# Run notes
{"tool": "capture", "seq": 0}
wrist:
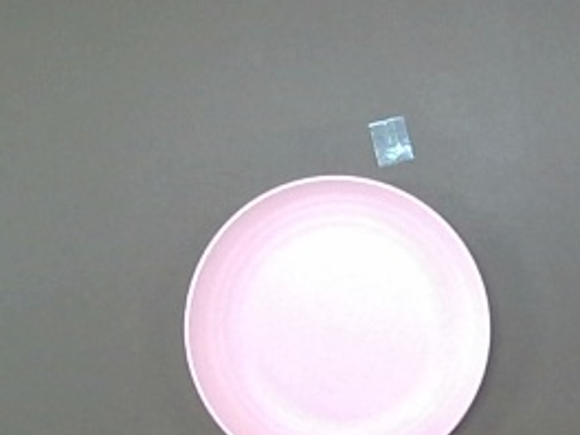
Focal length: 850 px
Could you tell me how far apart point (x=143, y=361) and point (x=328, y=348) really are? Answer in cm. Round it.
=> 13 centimeters
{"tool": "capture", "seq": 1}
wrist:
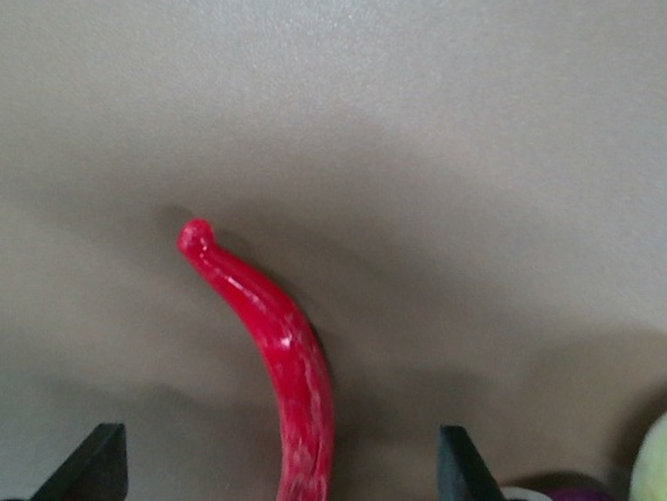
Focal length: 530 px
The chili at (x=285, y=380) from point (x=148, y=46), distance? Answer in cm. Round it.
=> 11 centimeters
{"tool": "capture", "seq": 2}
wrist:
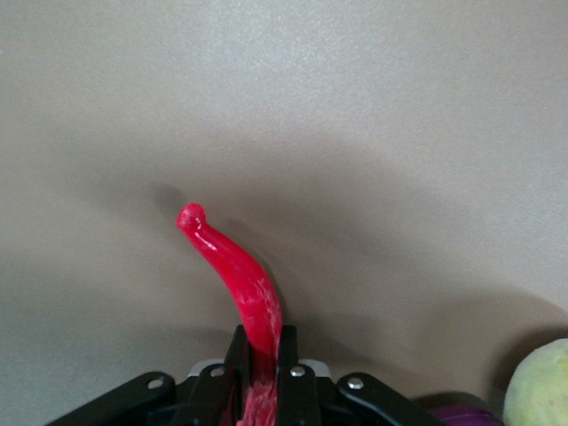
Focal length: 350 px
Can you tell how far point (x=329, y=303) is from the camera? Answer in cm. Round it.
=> 16 centimeters
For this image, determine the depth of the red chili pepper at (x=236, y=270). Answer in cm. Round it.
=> 14 centimeters
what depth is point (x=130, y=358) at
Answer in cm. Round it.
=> 16 centimeters
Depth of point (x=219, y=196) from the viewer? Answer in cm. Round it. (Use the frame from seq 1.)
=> 16 centimeters
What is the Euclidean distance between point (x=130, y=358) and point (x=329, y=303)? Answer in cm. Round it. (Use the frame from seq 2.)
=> 10 centimeters
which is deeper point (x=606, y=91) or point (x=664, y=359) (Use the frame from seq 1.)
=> point (x=664, y=359)
